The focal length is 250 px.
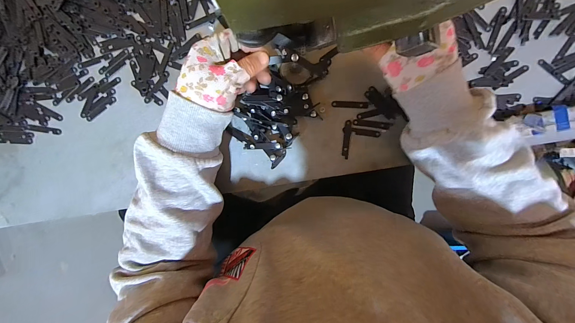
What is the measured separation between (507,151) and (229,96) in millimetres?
291

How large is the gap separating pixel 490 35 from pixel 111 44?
0.515 m

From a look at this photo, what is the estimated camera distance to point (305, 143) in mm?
350

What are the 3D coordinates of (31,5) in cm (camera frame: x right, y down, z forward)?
(-34.3, -20.9, 33.1)

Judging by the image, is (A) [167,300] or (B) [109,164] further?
(B) [109,164]

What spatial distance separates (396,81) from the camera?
0.253 metres

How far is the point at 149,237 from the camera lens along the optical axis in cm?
27.8

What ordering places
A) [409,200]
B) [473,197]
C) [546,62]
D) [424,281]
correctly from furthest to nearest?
[409,200], [546,62], [473,197], [424,281]

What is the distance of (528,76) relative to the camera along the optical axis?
13.10 inches

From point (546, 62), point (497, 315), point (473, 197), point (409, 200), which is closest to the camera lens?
point (497, 315)

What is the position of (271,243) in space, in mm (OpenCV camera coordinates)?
(-20, 105, 313)

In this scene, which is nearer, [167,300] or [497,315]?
[497,315]

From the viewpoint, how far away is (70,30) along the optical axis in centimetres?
33.7

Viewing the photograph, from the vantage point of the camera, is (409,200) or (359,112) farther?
(409,200)

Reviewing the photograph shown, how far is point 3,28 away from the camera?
0.335 metres

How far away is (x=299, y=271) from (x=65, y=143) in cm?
37.5

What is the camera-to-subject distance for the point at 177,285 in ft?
0.886

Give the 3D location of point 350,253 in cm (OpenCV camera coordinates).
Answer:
(6.6, 9.7, 25.8)

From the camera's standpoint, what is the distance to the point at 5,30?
1.101 feet

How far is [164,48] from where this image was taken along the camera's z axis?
0.341m

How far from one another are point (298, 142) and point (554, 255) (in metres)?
0.288

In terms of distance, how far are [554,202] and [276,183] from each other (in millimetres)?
306

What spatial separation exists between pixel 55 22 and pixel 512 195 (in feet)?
1.944
